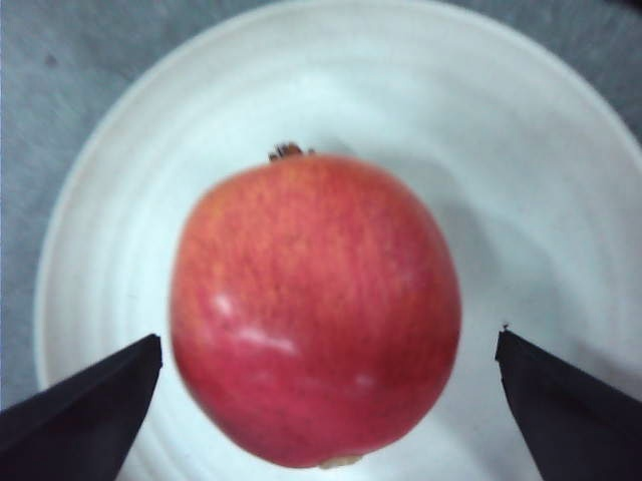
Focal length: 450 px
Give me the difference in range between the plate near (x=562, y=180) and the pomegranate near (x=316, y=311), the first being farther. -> 6.2 centimeters
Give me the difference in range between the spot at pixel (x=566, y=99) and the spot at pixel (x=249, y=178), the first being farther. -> 4.5 centimeters
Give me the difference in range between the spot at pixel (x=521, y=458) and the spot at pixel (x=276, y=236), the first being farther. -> 4.9 centimeters
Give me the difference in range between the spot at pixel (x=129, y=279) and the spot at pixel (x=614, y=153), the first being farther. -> 2.6 centimeters
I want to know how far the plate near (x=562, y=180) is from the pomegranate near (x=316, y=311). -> 10.7 centimeters
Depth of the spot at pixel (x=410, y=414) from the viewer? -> 9.9 centimeters
